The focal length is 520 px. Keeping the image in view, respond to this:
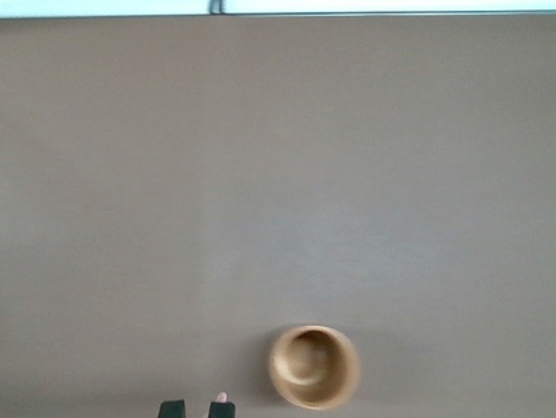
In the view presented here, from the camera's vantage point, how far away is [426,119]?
26.74 inches

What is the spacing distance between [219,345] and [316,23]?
43.1 cm

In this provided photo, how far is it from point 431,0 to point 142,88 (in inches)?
15.47

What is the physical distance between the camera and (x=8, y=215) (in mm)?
632

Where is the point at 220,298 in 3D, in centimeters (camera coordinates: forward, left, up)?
(62.9, 7.1, -11.1)

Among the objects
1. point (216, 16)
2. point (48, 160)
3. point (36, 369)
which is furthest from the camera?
point (216, 16)

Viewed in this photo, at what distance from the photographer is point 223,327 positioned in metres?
0.624

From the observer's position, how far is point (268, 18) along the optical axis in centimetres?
69.2

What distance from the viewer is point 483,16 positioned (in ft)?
2.315

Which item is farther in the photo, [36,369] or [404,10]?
[404,10]

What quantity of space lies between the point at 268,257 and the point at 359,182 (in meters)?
0.147

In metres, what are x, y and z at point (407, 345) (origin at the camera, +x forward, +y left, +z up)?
(0.632, -0.156, -0.166)

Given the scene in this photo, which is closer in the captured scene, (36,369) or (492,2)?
(36,369)

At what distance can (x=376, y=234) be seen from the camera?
65.2cm

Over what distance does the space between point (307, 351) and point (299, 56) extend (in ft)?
1.222

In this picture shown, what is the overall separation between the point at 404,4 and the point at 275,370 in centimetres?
49.4

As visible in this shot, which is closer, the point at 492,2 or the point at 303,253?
the point at 303,253

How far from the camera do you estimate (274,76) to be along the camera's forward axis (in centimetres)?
67.9

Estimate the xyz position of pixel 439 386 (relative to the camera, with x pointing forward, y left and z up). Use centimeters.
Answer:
(62.5, -19.3, -21.4)

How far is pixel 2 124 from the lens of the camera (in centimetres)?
65.1

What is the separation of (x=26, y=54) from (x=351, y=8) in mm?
432

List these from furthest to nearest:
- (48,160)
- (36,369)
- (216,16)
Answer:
(216,16)
(48,160)
(36,369)

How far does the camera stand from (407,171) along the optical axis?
667 mm
